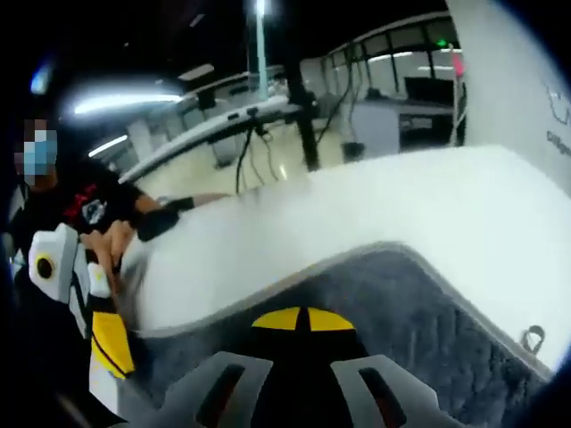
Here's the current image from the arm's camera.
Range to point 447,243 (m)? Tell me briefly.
The range from the camera to point 447,243 is 0.142 meters.
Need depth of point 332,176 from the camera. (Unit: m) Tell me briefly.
Point 332,176 is at a depth of 0.289 meters.
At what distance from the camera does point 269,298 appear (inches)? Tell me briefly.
Point 269,298 has a depth from the camera of 5.5 inches.
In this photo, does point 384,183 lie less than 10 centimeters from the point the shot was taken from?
No.
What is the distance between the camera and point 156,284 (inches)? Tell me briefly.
Looking through the camera, point 156,284 is about 6.6 inches away.
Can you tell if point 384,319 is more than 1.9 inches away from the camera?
Yes.
